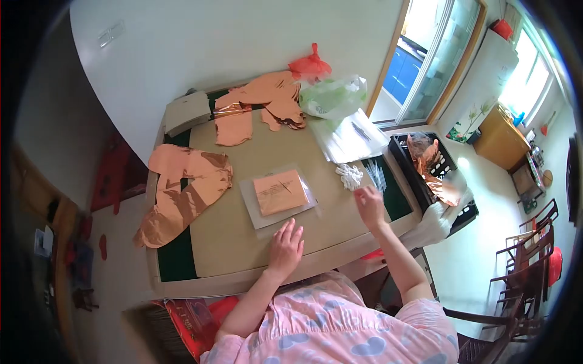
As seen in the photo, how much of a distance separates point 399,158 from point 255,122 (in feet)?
1.885

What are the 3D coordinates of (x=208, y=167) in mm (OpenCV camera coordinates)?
(-287, -43, 564)

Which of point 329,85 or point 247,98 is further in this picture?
point 247,98

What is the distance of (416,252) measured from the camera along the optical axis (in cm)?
79.0

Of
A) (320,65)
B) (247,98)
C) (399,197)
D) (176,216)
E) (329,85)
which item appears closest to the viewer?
(176,216)

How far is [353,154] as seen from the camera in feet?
2.045

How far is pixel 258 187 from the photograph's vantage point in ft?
1.797

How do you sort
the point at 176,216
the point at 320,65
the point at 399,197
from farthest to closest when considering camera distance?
the point at 320,65 > the point at 399,197 > the point at 176,216

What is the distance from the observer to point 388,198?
570 mm

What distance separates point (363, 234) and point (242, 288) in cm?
35.4

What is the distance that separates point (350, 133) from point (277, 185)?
352mm

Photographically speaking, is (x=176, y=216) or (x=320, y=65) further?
(x=320, y=65)

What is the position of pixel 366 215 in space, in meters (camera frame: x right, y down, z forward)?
(0.179, 0.090, 0.450)

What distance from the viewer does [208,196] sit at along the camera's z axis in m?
0.517

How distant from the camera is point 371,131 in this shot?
0.701m

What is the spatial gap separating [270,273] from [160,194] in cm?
45.3

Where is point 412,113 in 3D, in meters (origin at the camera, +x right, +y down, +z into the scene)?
(1.452, -0.830, 1.888)

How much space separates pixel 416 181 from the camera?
57.1 cm

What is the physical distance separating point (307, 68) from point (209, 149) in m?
0.677

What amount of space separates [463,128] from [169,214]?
3099 millimetres

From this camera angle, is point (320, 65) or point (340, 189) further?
point (320, 65)

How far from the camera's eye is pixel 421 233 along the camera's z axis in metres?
0.545

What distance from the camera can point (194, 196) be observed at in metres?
0.515
